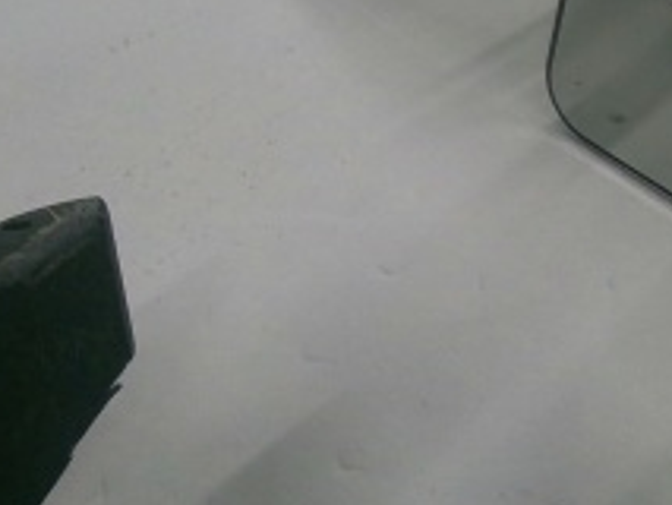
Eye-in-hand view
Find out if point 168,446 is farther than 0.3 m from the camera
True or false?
False

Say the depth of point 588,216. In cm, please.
14.6

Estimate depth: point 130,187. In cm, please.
15.7

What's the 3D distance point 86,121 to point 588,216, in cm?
11.8

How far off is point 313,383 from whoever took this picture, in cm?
12.6

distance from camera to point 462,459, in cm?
11.6

